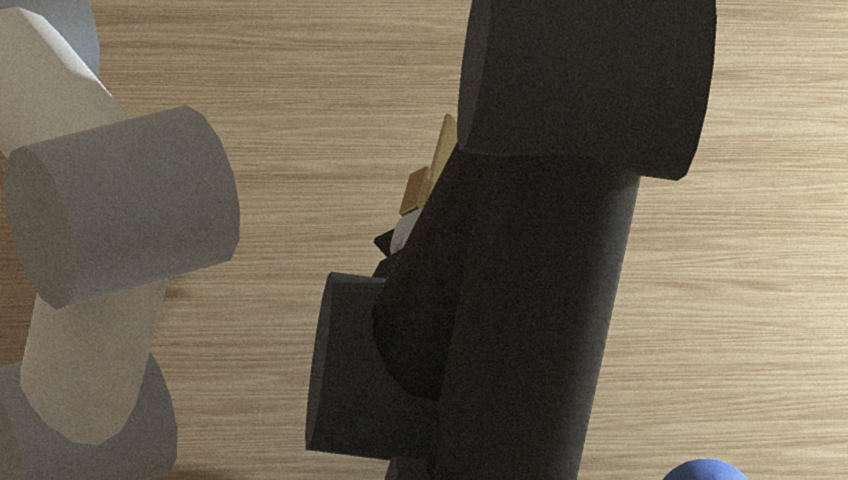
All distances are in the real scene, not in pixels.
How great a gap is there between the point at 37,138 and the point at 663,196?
2.291ft

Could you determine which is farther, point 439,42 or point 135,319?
point 439,42

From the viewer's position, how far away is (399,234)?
2.007m

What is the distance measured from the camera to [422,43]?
2.281 metres

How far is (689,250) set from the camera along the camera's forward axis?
85.58 inches

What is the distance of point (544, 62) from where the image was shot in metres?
1.618

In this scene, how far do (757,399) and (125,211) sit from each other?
0.665 meters

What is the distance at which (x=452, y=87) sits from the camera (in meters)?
2.253

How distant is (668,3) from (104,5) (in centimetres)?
71.1

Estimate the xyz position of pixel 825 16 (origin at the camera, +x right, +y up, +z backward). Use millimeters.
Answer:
(299, 166, -2380)

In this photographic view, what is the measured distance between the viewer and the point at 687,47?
64.01 inches

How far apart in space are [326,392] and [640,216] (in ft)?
1.347

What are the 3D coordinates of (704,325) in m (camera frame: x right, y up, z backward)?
(0.186, -0.057, -2.124)

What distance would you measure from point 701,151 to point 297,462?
0.434 meters

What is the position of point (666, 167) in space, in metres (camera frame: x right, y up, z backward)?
(0.126, 0.038, -1.655)

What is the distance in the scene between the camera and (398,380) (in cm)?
185.1

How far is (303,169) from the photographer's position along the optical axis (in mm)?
2167

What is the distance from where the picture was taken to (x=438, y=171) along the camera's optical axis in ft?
6.771

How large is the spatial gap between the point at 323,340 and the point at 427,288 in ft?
0.384

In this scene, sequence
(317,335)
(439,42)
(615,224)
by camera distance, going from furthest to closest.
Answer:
1. (439,42)
2. (317,335)
3. (615,224)

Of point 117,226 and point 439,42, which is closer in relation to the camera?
point 117,226

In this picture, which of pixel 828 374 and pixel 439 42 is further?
pixel 439 42

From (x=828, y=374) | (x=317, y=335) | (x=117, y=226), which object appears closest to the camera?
(x=117, y=226)
